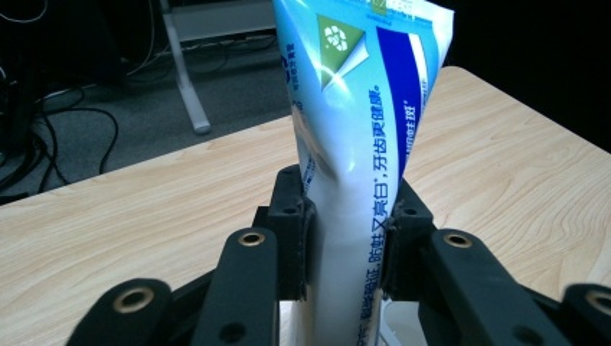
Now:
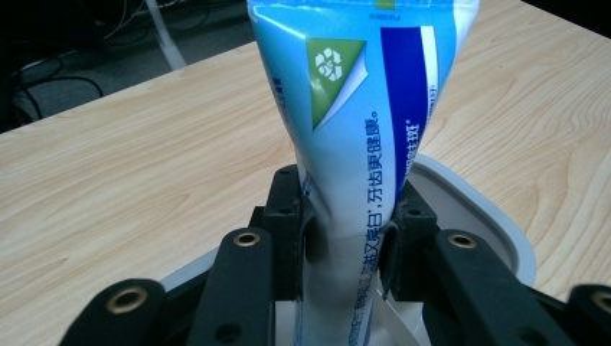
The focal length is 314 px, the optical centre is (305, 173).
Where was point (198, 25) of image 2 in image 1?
[216, 69]
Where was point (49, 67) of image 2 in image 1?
[71, 97]
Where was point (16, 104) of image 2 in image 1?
[34, 130]
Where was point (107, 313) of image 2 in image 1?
on the gripper
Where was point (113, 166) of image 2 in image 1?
[139, 236]
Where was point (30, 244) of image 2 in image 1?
[57, 312]
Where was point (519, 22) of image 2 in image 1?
[516, 121]
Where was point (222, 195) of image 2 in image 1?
hidden
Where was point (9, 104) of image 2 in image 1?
[27, 129]
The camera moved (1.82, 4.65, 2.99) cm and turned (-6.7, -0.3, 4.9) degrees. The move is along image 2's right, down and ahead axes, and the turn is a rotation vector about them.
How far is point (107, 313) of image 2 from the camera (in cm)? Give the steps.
In image 1: it moves with the camera, so can't triangulate
Estimated depth: about 5.4 cm
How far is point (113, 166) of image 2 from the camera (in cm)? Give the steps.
In image 1: (139, 236)
Lens distortion: small
With the camera's turn undone = (139, 236) rotated by (6.7, 0.3, -4.9) degrees = (148, 212)
Shift in y = 212 - 166 = 46 px
Pixels from centre = 212 - 173 = 39 px
Depth = (focal length * move down - pixels from centre * move ahead) / shift = (314 * 4.65 - 39 * 2.99) / 46 = (1460.1 - 116.61) / 46 = 1343.49 / 46 = 29.2 cm
